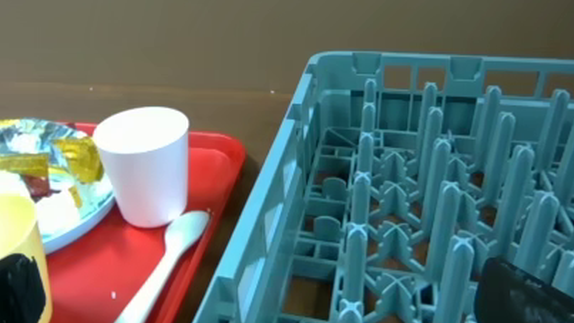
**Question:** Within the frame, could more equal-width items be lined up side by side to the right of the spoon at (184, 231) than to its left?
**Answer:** Yes

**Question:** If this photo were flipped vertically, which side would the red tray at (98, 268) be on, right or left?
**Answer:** Left

